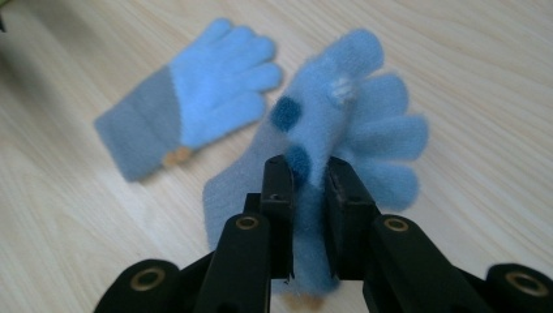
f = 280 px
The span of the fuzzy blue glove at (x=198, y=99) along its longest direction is 13.7 cm.
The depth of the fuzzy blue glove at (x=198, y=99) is 19.4 cm.
